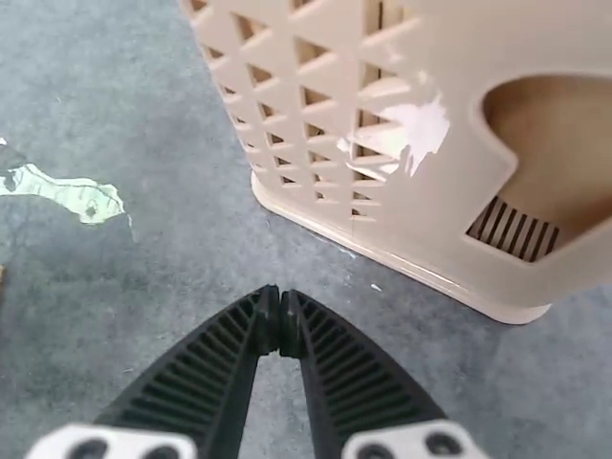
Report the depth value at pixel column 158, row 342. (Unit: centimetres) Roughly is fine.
18
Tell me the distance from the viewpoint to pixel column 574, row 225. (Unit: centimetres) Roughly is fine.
11
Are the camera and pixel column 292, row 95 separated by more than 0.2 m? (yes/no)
No
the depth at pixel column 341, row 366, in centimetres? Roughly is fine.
10
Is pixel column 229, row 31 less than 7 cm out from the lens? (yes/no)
No
